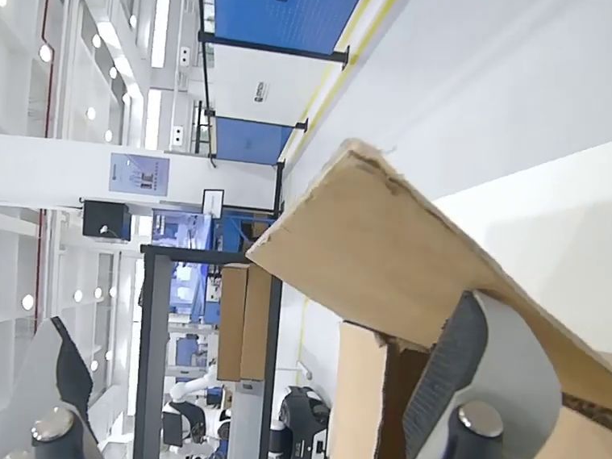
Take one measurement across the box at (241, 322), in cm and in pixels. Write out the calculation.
Real size ≈ 12.1 cm
Opposite edges: (220, 322), (268, 324)
Size in pixels = sqrt((268 - 220)^2 + (324 - 322)^2) = 48 px
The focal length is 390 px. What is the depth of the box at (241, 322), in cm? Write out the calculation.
Distance = focal length * real size / size in pixels = 390 * 12.1 / 48 = 98.3 cm
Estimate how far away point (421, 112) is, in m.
1.761
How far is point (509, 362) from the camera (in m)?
0.079
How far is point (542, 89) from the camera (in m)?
1.084
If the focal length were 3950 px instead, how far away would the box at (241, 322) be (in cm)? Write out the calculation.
Distance = focal length * real size / size in pixels = 3950 * 12.1 / 48 = 995.7 cm
